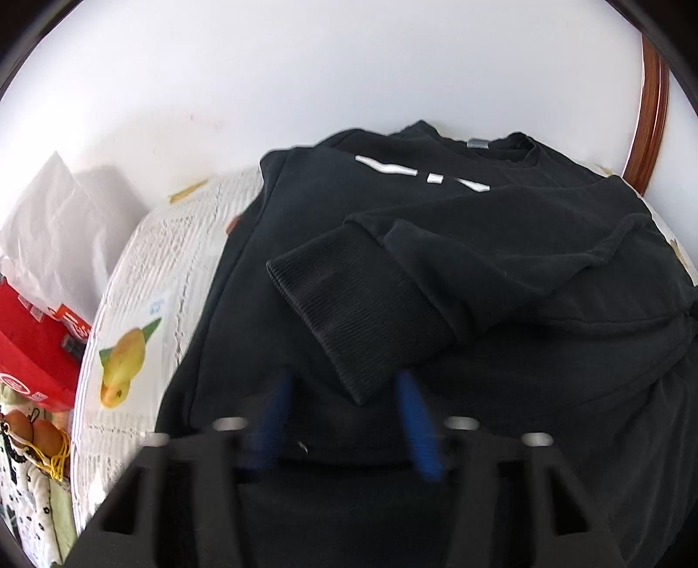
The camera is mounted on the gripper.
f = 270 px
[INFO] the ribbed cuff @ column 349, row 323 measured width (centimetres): 5.4
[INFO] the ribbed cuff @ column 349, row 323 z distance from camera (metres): 0.121
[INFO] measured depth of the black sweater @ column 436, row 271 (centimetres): 12.5
